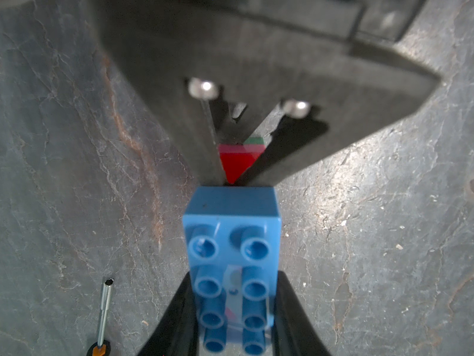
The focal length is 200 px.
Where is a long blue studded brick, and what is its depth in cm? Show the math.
Position in the image: (231, 218)
Opposite edges: (190, 270), (277, 270)
Span in the image = 277 − 190 = 87 px
Actual span ≈ 3.0 cm
Depth = focal length × actual span / span in the image = 200 × 3.0 / 87 = 6.9 cm
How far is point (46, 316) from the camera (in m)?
0.24
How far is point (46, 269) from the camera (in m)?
0.21
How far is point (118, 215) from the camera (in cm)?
18.3
